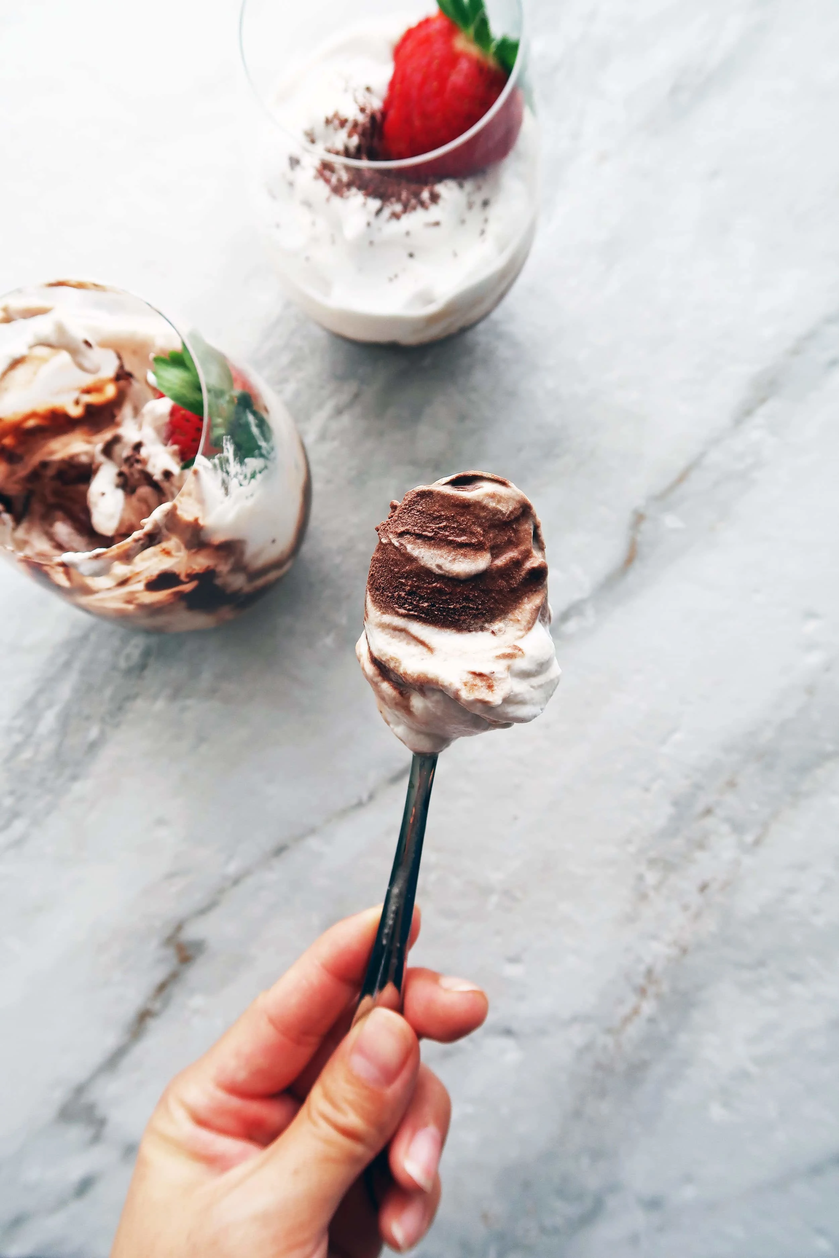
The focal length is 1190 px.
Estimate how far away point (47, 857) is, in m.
0.321
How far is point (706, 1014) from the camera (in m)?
0.310
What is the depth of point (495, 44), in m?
0.266
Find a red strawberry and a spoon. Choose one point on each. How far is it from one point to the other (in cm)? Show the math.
Red strawberry: pixel (447, 100), depth ≈ 26.6 cm
Spoon: pixel (399, 898), depth ≈ 26.3 cm
Offset across the image ≈ 17.8 cm
Depth offset = 26.6 − 26.3 = 0.3 cm
Total distance = √(offset across the image² + depth offset²) = √(17.8² + 0.3²) = 17.8 cm
